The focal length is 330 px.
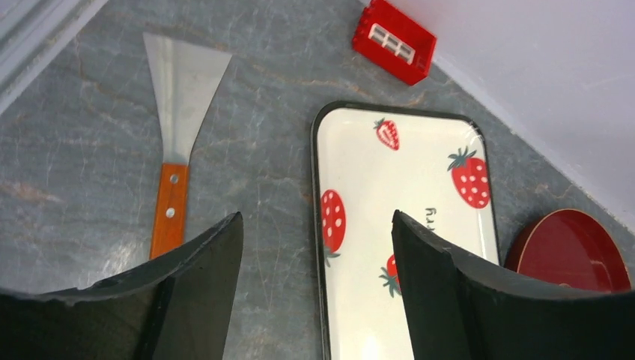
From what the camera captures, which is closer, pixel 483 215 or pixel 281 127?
pixel 281 127

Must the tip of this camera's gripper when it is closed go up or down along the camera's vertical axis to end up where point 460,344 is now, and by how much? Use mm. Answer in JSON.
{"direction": "down", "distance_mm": 22}

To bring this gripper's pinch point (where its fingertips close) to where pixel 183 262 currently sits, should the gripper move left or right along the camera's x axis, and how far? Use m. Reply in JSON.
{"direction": "left", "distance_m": 0.036}

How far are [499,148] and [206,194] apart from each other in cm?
42.6

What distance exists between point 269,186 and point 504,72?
356 mm

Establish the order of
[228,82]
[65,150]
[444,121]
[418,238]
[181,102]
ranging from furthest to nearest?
[444,121], [228,82], [181,102], [65,150], [418,238]

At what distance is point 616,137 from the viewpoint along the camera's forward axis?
459 millimetres

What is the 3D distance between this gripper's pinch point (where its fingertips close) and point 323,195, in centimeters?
20.7

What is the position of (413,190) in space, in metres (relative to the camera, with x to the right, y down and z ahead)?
(0.114, 0.011, 0.408)

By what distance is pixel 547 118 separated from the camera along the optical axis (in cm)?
47.9

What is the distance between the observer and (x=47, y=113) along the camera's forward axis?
26.5 cm

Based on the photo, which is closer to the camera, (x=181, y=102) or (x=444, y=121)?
(x=181, y=102)

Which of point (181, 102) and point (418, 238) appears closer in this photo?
point (418, 238)

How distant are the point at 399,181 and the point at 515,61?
8.74 inches

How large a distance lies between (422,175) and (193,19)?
1.038 ft

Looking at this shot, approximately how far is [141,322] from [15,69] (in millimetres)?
313

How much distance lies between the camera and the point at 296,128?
0.35 meters

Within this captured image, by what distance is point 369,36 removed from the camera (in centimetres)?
40.2

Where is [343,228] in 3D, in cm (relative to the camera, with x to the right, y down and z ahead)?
(2.3, 5.2, 36.0)

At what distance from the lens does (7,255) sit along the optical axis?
24.2 centimetres

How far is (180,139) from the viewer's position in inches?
11.86

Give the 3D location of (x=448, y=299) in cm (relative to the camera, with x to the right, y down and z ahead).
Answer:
(3.3, 3.1, 8.5)

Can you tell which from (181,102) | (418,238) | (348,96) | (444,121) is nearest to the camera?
(418,238)

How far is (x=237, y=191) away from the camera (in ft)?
1.05

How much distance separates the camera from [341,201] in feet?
1.20

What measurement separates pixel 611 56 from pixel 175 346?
1.636 ft

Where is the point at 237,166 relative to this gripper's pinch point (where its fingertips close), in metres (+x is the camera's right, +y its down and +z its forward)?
(-0.083, -0.034, 0.174)
